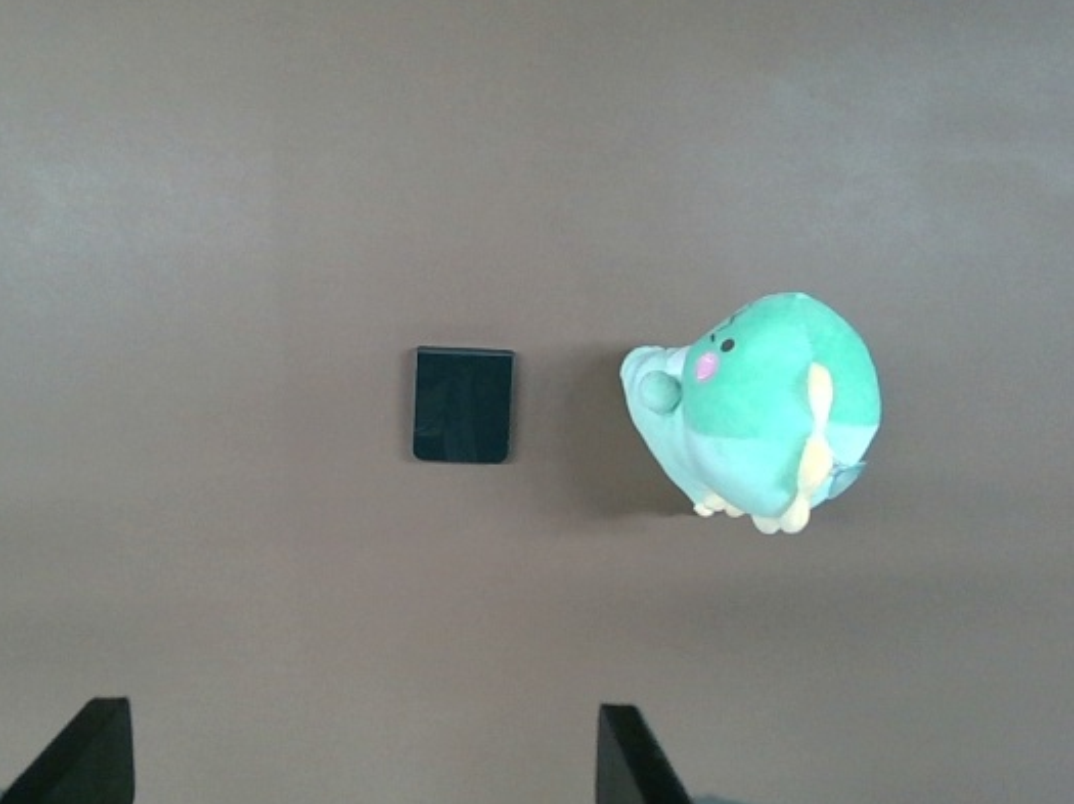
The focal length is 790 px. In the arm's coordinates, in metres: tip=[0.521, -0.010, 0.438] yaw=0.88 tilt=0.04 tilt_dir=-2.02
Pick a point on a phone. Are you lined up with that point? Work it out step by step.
Phone: pixel (461, 404)
Going straight down, the gripper lands at: (425, 441)
Error right in the image ≈ 0.027 m
Error up in the image ≈ 0.029 m
Image right, in the arm's axes = (cos(yaw), sin(yaw)) = (cos(0.88), sin(0.88)) = (0.637, 0.771)
Image up, in the arm's axes = (-sin(yaw), cos(yaw)) = (-0.771, 0.637)
Move = error right × image right + error up × image up = 0.027 × (0.637, 0.771) + 0.029 × (-0.771, 0.637) = (-0.005, 0.039) m
Target = tip + move = (0.521, -0.010) + (-0.005, 0.039) = (0.516, 0.029) m
Length of the move = √((-0.005)² + 0.039²) = 0.039 m
Lined up (within 0.02 m)? 0.039 ≥ 0.02, so no
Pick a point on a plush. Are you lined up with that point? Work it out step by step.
Plush: pixel (762, 408)
Going straight down, the gripper lands at: (425, 441)
Error right in the image ≈ 0.183 m
Error up in the image ≈ 0.039 m
Image right, in the arm's axes = (cos(yaw), sin(yaw)) = (cos(0.88), sin(0.88)) = (0.637, 0.771)
Image up, in the arm's axes = (-sin(yaw), cos(yaw)) = (-0.771, 0.637)
Move = error right × image right + error up × image up = 0.183 × (0.637, 0.771) + 0.039 × (-0.771, 0.637) = (0.087, 0.166) m
Target = tip + move = (0.521, -0.010) + (0.087, 0.166) = (0.608, 0.156) m
Length of the move = √(0.087² + 0.166²) = 0.187 m
Lined up (within 0.02 m)? 0.187 ≥ 0.02, so no
